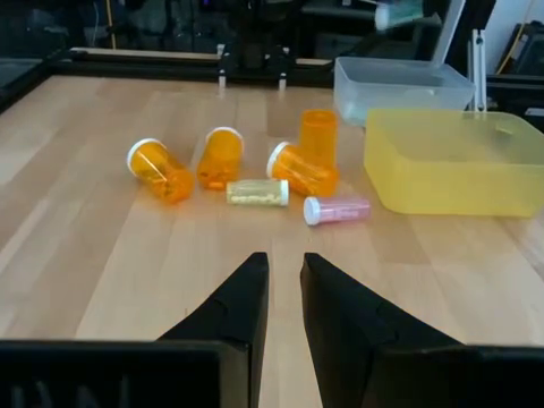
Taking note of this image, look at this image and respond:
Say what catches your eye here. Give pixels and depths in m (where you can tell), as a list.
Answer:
- yellow-filled clear bottle (257, 193)
- pink bottle (336, 211): 0.361 m

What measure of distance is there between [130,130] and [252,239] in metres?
0.270

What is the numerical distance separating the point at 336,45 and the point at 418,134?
0.705 m

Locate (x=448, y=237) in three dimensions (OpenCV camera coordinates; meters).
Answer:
(0.173, 0.033, 0.369)

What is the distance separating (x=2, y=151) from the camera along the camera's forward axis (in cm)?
42.8

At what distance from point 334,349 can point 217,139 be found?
1.168ft

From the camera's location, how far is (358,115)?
1.823 ft

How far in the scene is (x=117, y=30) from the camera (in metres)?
2.526

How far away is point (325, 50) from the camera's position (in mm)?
1068

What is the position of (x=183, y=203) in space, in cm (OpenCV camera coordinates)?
(-9.3, 0.0, 37.7)

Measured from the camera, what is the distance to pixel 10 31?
104.26 inches

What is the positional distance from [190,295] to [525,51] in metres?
3.450

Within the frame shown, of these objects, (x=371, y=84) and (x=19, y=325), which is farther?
(x=371, y=84)

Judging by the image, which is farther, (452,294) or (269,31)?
(269,31)

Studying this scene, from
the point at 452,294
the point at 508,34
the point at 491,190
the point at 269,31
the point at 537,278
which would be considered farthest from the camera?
the point at 508,34

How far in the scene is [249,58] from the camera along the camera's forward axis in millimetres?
644

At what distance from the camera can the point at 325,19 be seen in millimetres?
1021

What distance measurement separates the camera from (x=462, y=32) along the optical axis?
64.0cm
